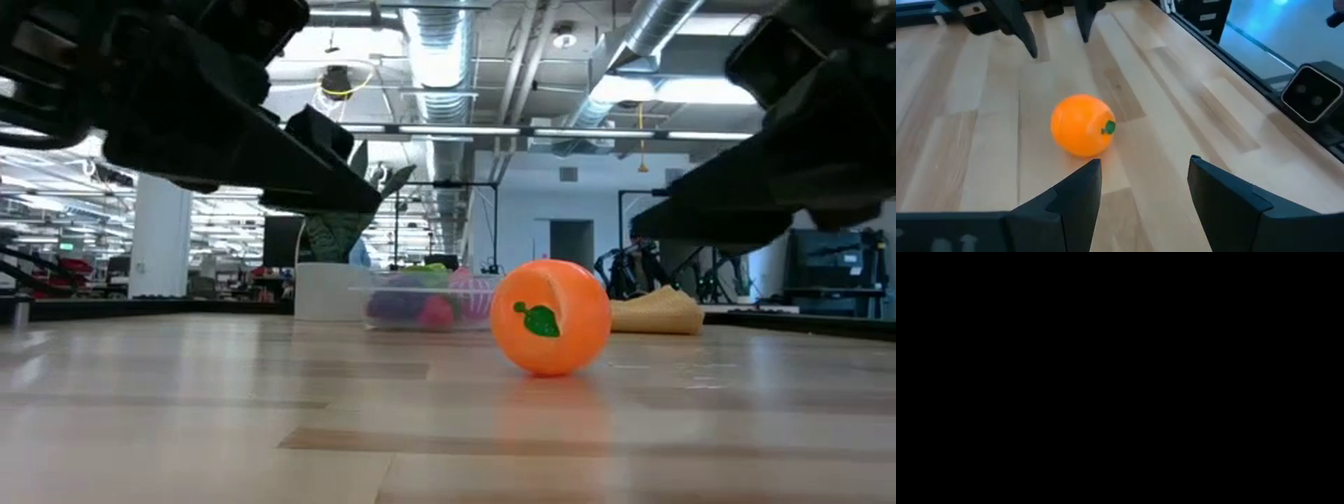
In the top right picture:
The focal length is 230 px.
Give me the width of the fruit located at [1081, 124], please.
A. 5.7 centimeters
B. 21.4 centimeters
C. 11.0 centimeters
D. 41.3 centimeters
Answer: A
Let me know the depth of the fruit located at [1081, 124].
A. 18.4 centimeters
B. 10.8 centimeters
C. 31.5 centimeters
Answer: A
